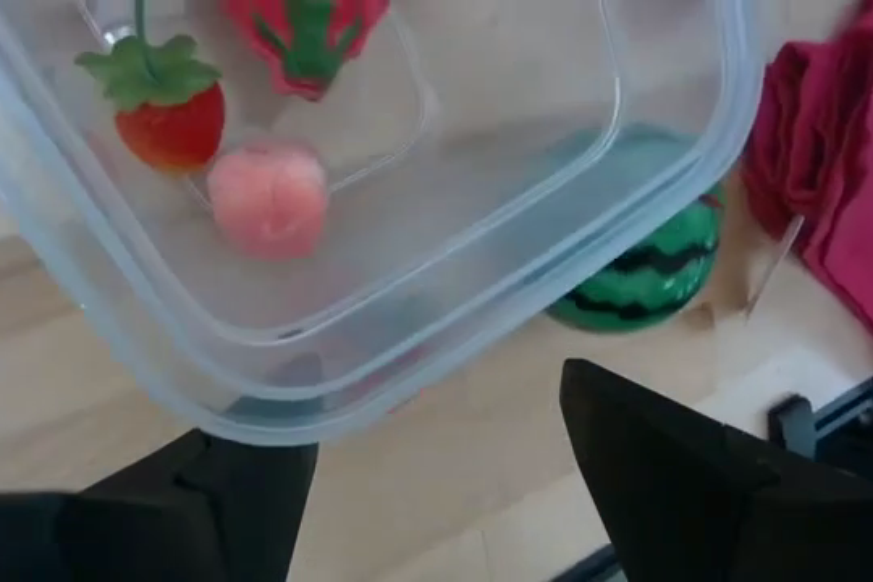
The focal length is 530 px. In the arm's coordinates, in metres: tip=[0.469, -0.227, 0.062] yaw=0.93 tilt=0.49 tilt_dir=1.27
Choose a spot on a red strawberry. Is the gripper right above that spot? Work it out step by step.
Red strawberry: at (162, 89)
Where the gripper would land: (344, 324)
Gap right in the picture ≈ -0.048 m
Gap up in the picture ≈ 0.063 m
Picture right, in the arm's axes = (cos(yaw), sin(yaw)) = (cos(0.93), sin(0.93)) = (0.598, 0.802)
Picture up, in the arm's axes = (-sin(yaw), cos(yaw)) = (-0.802, 0.598)
Move = gap right × picture right + gap up × picture up = -0.048 × (0.598, 0.802) + 0.063 × (-0.802, 0.598) = (-0.079, -0.001) m
New position = tip + move = (0.469, -0.227) + (-0.079, -0.001) = (0.390, -0.228) m
Distance to move = √((-0.079)² + (-0.001)²) = 0.079 m
Lined up (within 0.02 m)? 0.079 ≥ 0.02, so no
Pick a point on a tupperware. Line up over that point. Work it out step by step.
Tupperware: at (500, 186)
Where the gripper would land: (344, 324)
Gap right in the picture ≈ 0.058 m
Gap up in the picture ≈ 0.042 m
Picture right, in the arm's axes = (cos(yaw), sin(yaw)) = (cos(0.93), sin(0.93)) = (0.598, 0.802)
Picture up, in the arm's axes = (-sin(yaw), cos(yaw)) = (-0.802, 0.598)
Move = gap right × picture right + gap up × picture up = 0.058 × (0.598, 0.802) + 0.042 × (-0.802, 0.598) = (0.001, 0.072) m
New position = tip + move = (0.469, -0.227) + (0.001, 0.072) = (0.470, -0.155) m
Distance to move = √(0.001² + 0.072²) = 0.072 m
Lined up already (within 0.02 m)? 0.072 ≥ 0.02, so no
